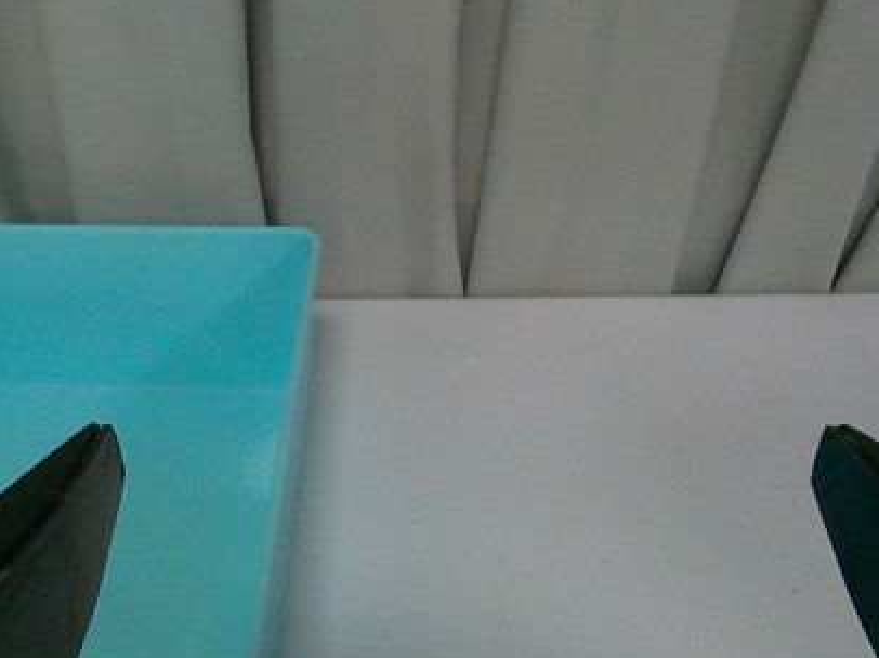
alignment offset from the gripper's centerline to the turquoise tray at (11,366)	Left: 21.1 cm; down: 22.8 cm.
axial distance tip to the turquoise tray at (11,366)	30.5 cm.
